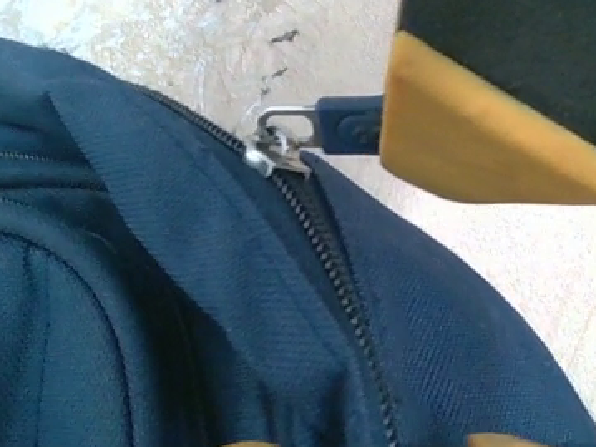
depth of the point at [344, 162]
22.1cm

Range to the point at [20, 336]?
12.9cm

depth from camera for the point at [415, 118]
7.9cm

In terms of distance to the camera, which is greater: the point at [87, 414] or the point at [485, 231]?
the point at [485, 231]

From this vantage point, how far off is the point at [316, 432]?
8.9cm

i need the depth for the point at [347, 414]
8.6cm

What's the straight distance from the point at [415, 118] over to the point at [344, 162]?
14.2cm

